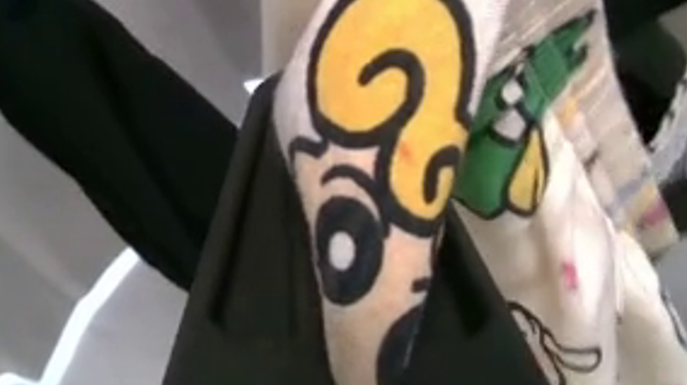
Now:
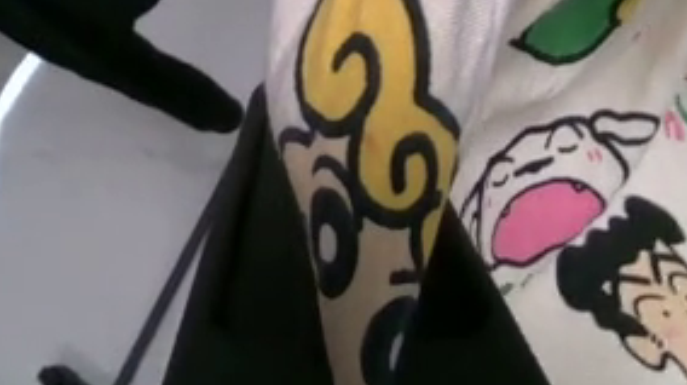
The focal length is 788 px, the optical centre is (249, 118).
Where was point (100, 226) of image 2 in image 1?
out of view
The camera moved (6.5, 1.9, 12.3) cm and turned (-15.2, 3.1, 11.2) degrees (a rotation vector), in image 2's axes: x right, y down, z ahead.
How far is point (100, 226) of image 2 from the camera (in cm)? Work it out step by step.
Match in image 1: out of view, so can't triangulate
Depth by eye ~ 124.6 cm
